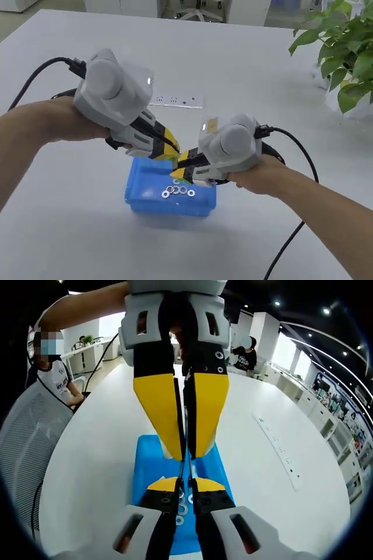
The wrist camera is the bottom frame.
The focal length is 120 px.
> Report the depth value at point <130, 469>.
The estimated depth of point <130, 469> from the camera is 18.7 cm.
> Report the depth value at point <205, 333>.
The estimated depth of point <205, 333> from the camera is 6.5 cm.
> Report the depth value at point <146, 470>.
The estimated depth of point <146, 470> from the camera is 18.6 cm.
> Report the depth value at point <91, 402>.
The estimated depth of point <91, 402> from the camera is 29.8 cm.
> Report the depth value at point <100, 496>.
The estimated depth of point <100, 496> from the camera is 13.5 cm.
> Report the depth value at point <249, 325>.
The estimated depth of point <249, 325> from the camera is 273.6 cm.
